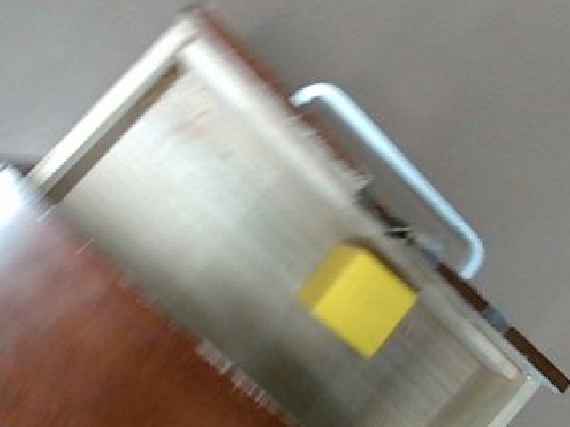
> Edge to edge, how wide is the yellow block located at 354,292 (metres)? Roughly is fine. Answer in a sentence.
The span of the yellow block located at 354,292 from edge to edge is 0.06 metres.
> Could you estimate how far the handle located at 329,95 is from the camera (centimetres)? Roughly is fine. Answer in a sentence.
The handle located at 329,95 has a depth from the camera of 40 centimetres.
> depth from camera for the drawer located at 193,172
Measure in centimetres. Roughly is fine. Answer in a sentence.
In this image, the depth of the drawer located at 193,172 is roughly 41 centimetres.
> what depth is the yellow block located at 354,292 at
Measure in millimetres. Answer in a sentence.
The camera sees the yellow block located at 354,292 at a depth of 381 millimetres.
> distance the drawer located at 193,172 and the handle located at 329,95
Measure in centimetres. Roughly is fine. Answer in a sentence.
The real-world distance between the drawer located at 193,172 and the handle located at 329,95 is approximately 10 centimetres.
